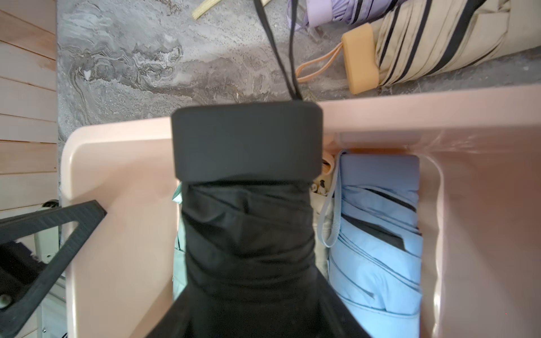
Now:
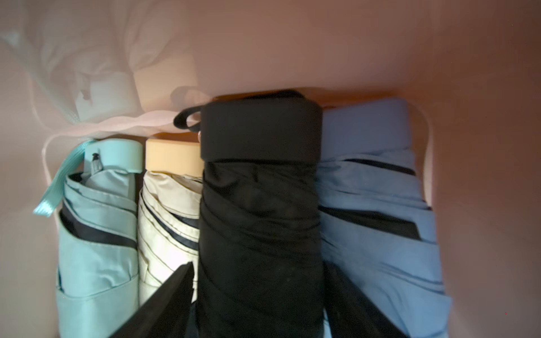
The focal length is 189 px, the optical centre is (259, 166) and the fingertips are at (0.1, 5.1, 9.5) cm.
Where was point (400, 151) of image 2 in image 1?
[405, 191]
